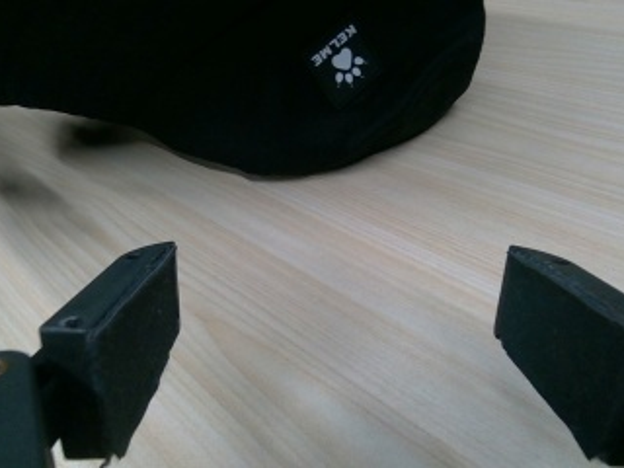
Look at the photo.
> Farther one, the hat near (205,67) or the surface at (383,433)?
The more distant is the hat near (205,67).
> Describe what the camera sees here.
Two dark gripper fingers reach in from the lower left and right, held open over a pale surface with a wood grain. Beyond them, a dark fabric item that looks like a hat or cap fills much of the top of the view, with a small label showing a paw print.
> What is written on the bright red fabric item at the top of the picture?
The fabric item is black, not red, and the word on its label is KELME.
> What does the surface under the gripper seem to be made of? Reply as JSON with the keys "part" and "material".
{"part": "surface", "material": "wood or wood-look laminate"}
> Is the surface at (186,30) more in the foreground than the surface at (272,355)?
no
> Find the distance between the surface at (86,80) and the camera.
Approximately 189 mm.
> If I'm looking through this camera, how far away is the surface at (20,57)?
176 mm.
